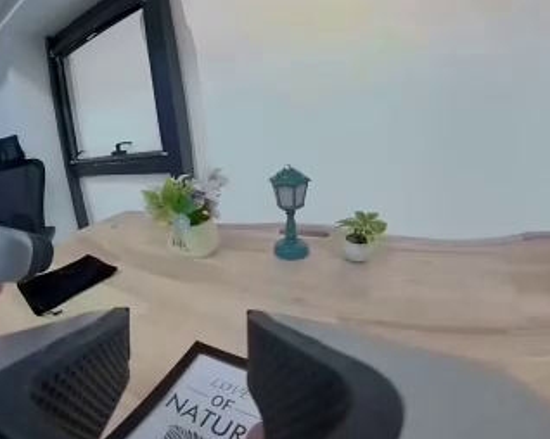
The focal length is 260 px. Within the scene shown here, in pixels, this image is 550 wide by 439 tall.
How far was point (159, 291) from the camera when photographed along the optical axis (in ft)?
1.440

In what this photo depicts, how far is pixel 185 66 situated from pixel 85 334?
3.695 feet

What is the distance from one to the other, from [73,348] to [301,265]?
0.486 m

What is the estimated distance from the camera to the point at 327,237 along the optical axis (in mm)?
643

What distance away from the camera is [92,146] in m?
1.226

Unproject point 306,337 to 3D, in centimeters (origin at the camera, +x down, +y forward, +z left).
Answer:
(4.1, 9.2, -1.2)

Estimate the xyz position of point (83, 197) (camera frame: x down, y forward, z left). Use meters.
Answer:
(-0.114, 1.370, 1.215)

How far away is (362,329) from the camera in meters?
0.369

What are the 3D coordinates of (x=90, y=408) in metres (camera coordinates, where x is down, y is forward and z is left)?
(0.073, 0.070, 0.060)

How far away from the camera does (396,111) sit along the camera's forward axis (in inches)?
32.18

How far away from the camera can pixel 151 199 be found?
0.500 m

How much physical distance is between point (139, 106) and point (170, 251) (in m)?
0.874

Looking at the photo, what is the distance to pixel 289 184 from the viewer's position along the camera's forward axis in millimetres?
497

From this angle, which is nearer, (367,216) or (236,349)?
(236,349)

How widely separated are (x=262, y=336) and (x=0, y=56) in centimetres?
201.1

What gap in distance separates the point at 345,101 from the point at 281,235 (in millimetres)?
518

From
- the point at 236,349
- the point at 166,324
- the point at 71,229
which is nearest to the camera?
the point at 236,349

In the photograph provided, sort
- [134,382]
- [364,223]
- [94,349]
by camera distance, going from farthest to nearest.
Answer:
[364,223] → [134,382] → [94,349]

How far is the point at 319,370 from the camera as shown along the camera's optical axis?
7.7cm

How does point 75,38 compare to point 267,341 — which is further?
point 75,38

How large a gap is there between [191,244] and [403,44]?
2.859ft

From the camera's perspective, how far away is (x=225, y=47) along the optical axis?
86.6 centimetres

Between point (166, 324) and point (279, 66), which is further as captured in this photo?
point (279, 66)
